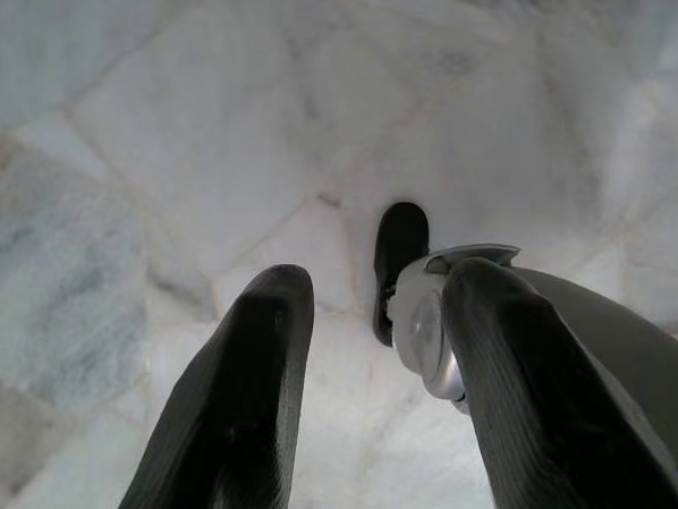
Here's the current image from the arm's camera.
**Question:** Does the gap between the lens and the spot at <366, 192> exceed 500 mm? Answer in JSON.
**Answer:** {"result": true}

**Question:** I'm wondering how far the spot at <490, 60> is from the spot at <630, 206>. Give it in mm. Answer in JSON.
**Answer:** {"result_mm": 280}

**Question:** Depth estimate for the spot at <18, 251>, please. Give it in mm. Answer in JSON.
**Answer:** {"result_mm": 656}

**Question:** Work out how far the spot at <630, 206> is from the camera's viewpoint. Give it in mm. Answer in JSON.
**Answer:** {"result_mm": 629}

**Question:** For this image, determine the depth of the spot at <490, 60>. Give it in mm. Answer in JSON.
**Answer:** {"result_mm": 612}

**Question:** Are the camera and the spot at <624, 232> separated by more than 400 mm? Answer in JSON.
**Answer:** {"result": true}

